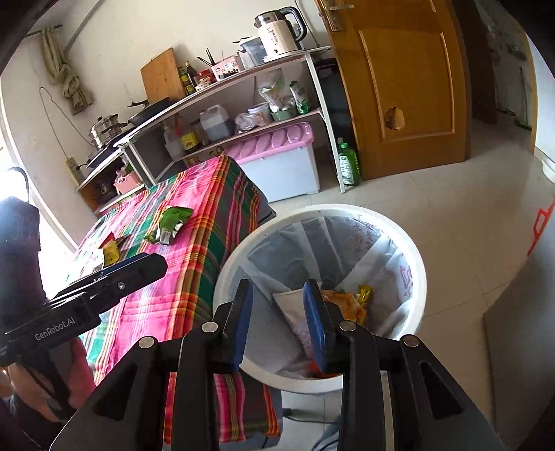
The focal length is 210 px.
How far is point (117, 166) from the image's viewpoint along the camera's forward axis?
3.679 feet

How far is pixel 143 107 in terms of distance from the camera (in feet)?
3.364

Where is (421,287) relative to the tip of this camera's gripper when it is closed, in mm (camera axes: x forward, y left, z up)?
(39, -139, -16)

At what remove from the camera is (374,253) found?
271 millimetres

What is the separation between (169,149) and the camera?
1.195 m

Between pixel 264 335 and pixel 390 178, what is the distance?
110.1 centimetres

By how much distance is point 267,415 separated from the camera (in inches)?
7.36

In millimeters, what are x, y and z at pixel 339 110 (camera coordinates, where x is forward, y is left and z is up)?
(953, -330, 647)

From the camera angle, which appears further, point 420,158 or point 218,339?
point 420,158

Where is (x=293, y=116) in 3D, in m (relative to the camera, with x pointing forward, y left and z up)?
(1.064, -0.097, 0.654)

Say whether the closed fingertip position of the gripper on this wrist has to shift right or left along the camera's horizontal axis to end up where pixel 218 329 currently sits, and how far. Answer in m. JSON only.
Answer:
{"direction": "left", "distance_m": 0.024}

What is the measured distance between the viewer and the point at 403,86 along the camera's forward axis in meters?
0.706

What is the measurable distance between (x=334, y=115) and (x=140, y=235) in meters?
1.059

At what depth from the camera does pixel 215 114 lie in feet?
3.500

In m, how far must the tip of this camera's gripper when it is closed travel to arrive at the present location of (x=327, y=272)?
0.253

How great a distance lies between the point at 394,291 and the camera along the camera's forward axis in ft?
0.780

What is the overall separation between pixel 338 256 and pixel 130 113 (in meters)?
1.731

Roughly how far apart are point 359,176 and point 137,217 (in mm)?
1034

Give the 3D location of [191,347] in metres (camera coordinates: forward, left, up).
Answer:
(0.064, 0.030, -0.041)

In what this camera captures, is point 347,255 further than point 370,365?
Yes

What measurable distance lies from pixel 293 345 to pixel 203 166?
1.471ft

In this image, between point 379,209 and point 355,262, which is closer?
point 355,262

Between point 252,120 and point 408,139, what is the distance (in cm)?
86.6

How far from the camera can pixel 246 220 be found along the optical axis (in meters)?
0.471

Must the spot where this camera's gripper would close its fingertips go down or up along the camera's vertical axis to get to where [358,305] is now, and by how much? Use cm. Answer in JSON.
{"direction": "down", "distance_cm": 7.2}

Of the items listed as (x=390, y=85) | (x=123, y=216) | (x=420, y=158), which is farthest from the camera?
(x=420, y=158)

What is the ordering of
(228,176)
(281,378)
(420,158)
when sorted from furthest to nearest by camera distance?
(420,158)
(228,176)
(281,378)
